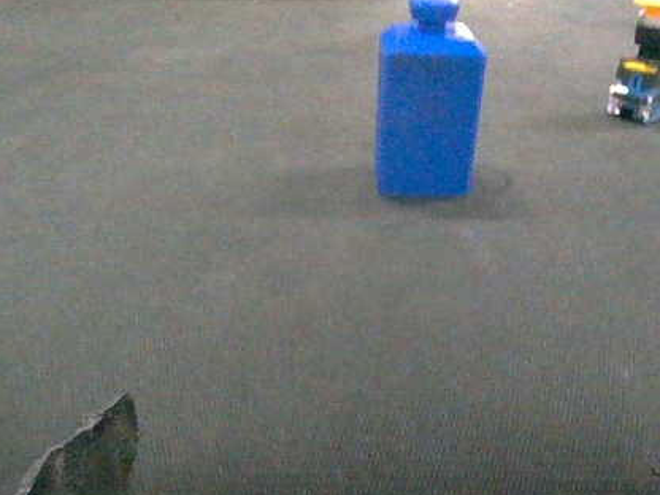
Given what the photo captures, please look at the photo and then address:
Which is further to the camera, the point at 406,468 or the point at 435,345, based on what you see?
the point at 435,345

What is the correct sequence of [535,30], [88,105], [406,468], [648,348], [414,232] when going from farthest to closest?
[535,30] > [88,105] > [414,232] > [648,348] > [406,468]

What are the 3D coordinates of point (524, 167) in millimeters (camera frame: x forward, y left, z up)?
(362, -109, 45)

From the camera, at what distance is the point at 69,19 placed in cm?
80.3

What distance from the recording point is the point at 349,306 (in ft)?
0.792

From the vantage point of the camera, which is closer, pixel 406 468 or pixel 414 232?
pixel 406 468

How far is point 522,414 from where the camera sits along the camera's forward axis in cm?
19.5

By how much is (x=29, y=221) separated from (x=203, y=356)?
14.1 cm

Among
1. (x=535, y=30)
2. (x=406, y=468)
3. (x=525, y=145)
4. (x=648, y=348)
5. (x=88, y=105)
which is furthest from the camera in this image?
(x=535, y=30)

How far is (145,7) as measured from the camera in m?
0.893

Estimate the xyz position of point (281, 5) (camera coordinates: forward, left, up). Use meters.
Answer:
(0.925, 0.068, 0.339)

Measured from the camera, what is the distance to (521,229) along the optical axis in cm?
29.6

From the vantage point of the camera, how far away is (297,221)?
0.304 meters

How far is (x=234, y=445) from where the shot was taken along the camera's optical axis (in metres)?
0.189

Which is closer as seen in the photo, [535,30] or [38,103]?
[38,103]

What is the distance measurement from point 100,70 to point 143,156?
233 mm

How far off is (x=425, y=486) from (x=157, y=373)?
0.310ft

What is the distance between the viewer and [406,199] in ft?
1.066

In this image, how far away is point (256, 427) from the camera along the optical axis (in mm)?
194

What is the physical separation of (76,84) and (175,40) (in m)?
0.193

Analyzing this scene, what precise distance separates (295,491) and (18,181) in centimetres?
25.2

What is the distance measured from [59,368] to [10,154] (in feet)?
0.712

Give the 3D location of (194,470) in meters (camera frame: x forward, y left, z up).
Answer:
(0.183, 0.039, -0.065)
